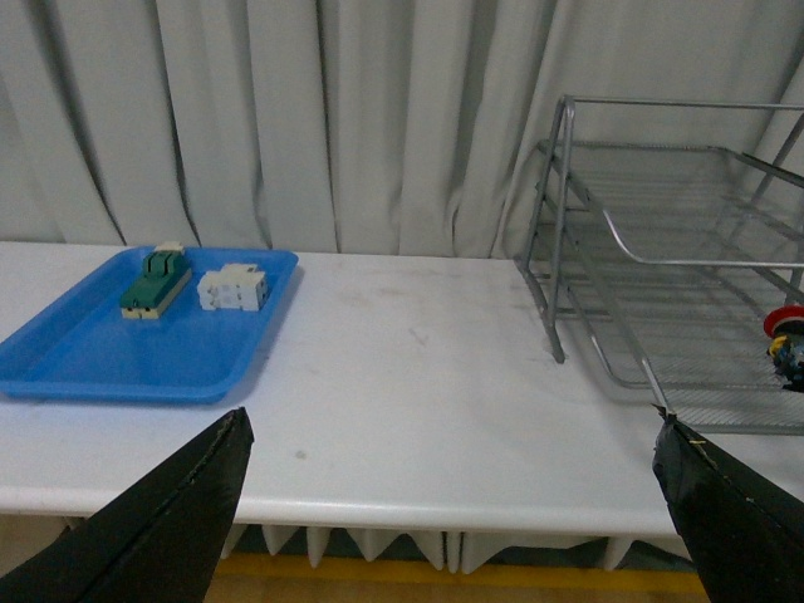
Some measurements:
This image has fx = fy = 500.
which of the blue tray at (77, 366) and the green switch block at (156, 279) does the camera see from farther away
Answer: The more distant is the green switch block.
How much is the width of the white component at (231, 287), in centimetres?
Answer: Probably around 8.6 cm.
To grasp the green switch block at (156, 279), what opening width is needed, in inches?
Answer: Looks like 2.1 in.
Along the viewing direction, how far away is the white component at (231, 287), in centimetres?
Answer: Roughly 62.6 cm from the viewpoint.
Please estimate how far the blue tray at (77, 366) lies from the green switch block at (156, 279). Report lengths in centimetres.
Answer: I get 15.0 cm.
